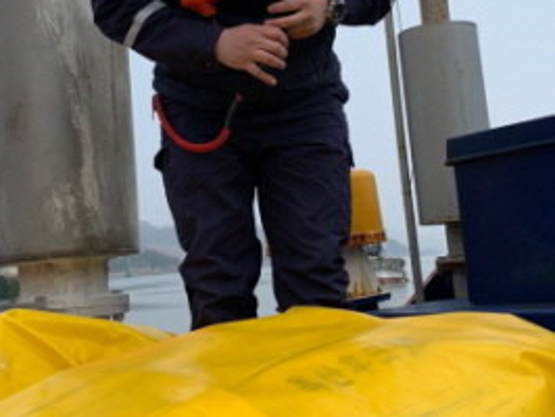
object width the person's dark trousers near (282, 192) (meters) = 0.41
